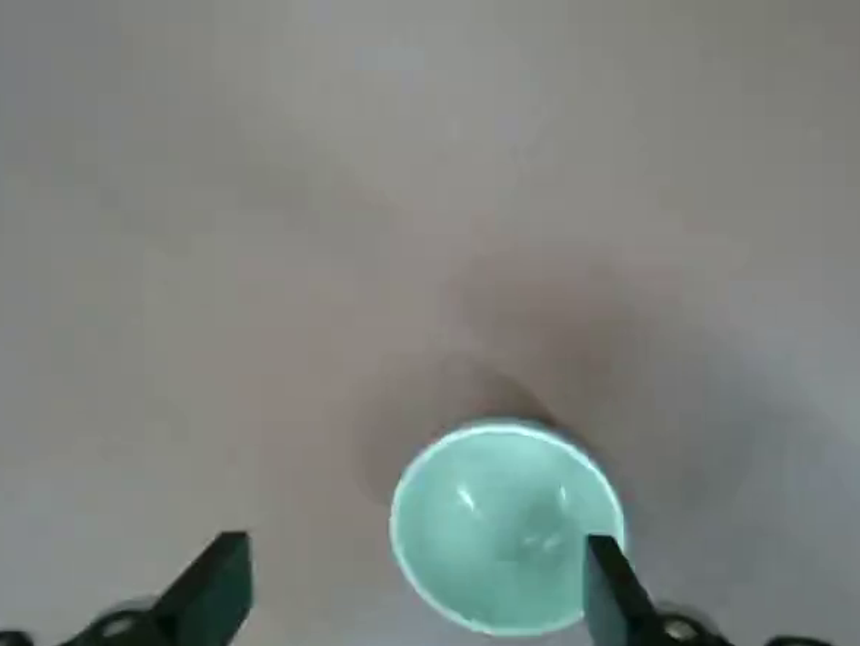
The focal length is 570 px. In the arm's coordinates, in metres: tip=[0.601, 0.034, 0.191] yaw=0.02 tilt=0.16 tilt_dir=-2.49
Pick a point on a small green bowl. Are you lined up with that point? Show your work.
Small green bowl: at (507, 526)
Where the gripper would land: (483, 372)
Offset right in the picture ≈ 0.018 m
Offset up in the picture ≈ -0.094 m
Picture right, in the arm's axes = (cos(yaw), sin(yaw)) = (cos(0.02), sin(0.02)) = (1.000, 0.020)
Picture up, in the arm's axes = (-sin(yaw), cos(yaw)) = (-0.020, 1.000)
Move = offset right × picture right + offset up × picture up = 0.018 × (1.000, 0.020) + (-0.094) × (-0.020, 1.000) = (0.020, -0.094) m
Goal = tip + move = (0.601, 0.034) + (0.020, -0.094) = (0.621, -0.060) m
Length of the move = √(0.020² + (-0.094)²) = 0.096 m
Lined up (within 0.02 m)? 0.096 ≥ 0.02, so no
